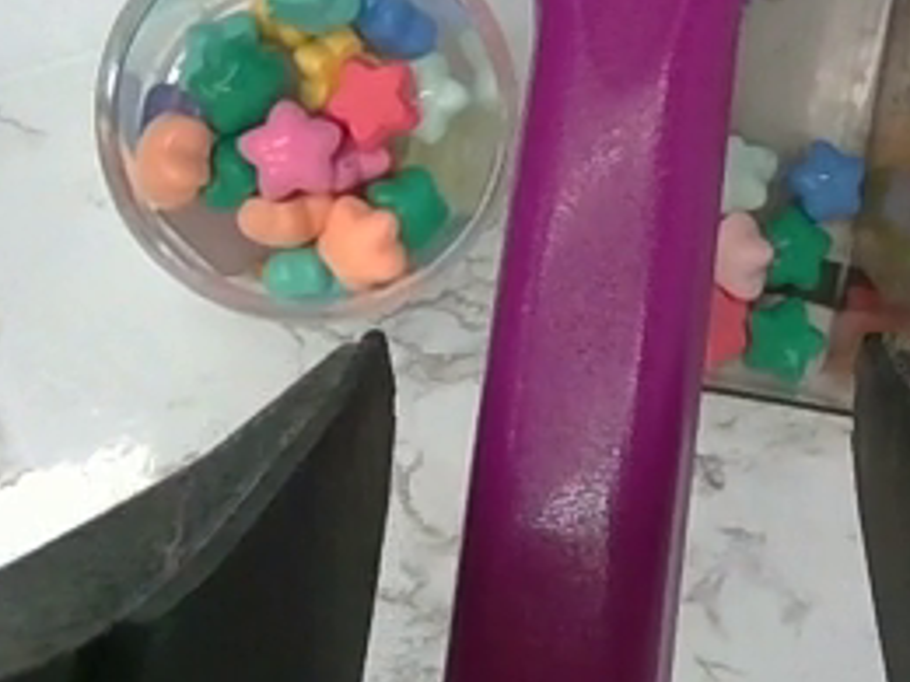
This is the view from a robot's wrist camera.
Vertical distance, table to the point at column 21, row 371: 0.0 in
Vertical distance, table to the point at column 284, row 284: 0.9 in
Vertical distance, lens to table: 14.9 in
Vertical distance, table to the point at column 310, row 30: 1.1 in
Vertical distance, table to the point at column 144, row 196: 1.0 in
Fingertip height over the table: 9.2 in
